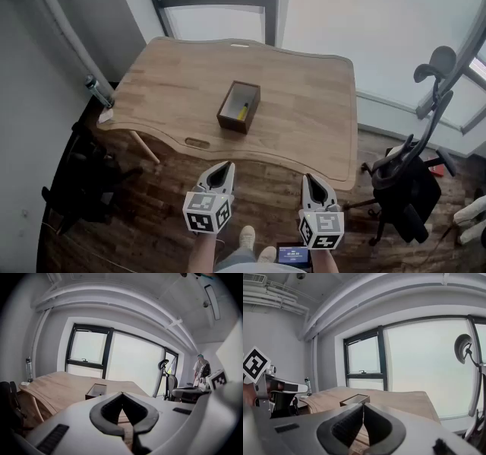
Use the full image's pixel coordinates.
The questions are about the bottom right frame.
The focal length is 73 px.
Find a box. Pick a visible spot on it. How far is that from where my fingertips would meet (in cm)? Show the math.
Where the fingertips would meet: at (359, 401), depth ≈ 10.7 cm
Box: at (354, 399), depth ≈ 59.2 cm
Forward = object depth - fingertip depth = 59.2 - 10.7 = 48.5 cm
Right of the fingertips ≈ -7.1 cm
Down from the fingertips ≈ 22.6 cm
Distance = √(forward² + right² + down²) = √(48.5² + (-7.1)² + 22.6²) = 54.0 cm
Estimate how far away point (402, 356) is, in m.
1.137
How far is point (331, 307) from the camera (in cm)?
106.3
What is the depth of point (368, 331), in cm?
138.3
